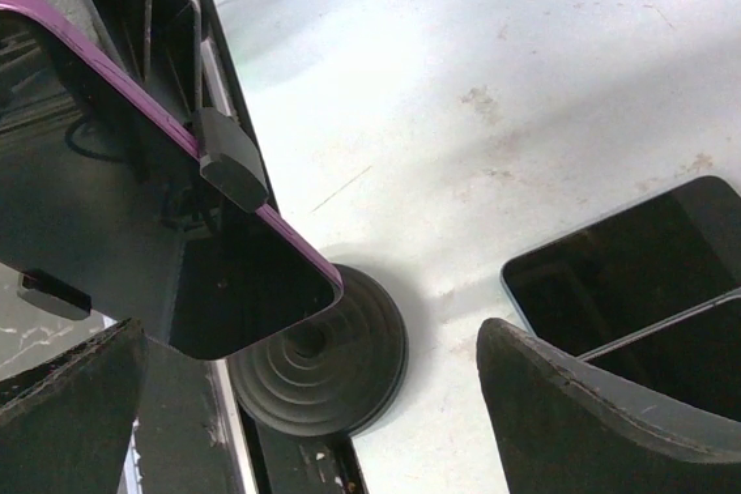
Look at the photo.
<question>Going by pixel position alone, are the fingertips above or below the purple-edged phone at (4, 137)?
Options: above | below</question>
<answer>below</answer>
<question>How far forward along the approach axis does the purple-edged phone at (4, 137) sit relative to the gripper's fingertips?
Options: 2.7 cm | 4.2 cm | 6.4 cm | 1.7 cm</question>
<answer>2.7 cm</answer>
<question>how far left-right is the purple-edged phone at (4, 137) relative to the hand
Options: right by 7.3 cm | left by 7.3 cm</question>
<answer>left by 7.3 cm</answer>
